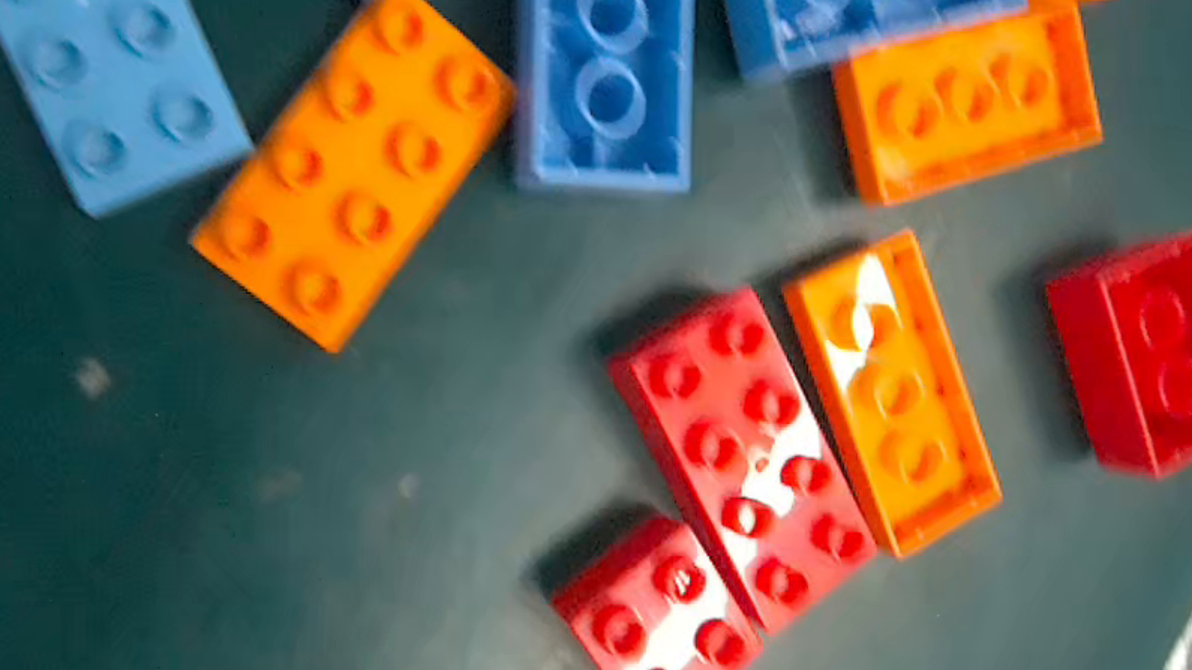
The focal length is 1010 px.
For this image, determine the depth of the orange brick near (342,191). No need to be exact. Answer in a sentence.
From the lens, the orange brick near (342,191) is about 0.20 metres away.
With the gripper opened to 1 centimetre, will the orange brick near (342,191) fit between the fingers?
Nope.
